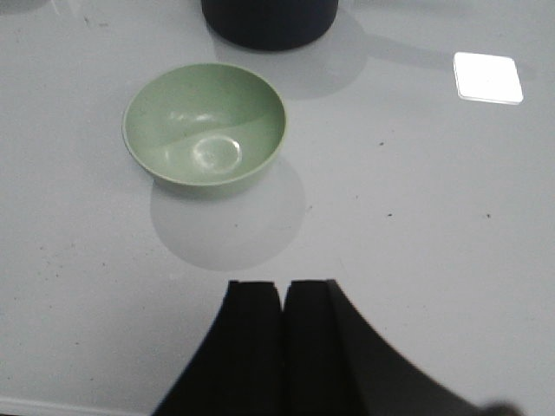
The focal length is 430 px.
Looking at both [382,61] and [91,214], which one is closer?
[91,214]

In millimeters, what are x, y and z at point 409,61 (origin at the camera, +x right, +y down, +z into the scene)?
(153, -155, 488)

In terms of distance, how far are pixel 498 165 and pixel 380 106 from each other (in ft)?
0.42

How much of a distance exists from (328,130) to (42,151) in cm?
27.2

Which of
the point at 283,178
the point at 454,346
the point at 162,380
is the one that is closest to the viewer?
the point at 162,380

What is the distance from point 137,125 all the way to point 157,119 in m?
0.03

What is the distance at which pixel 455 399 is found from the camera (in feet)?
0.23

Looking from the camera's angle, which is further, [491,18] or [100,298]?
[491,18]

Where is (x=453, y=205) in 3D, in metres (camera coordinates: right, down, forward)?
(0.163, 0.007, 0.391)

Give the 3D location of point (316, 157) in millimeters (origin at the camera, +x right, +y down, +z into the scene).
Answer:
(40, -39, 413)

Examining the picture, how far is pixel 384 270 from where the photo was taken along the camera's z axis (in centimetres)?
35.5

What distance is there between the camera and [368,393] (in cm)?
7.3

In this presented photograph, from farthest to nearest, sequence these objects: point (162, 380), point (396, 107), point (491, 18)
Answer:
point (491, 18), point (396, 107), point (162, 380)

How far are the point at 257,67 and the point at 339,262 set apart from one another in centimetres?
24.2

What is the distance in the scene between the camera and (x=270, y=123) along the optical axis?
15.31 inches

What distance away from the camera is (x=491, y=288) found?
0.35 meters

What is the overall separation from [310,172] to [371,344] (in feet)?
1.05

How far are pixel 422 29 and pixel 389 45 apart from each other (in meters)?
0.06

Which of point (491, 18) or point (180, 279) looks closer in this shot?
point (180, 279)

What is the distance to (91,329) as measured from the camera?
1.048ft

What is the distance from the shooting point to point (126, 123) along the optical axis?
35.3 cm

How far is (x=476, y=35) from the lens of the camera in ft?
1.70

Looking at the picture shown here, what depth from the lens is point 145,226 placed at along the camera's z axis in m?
0.36
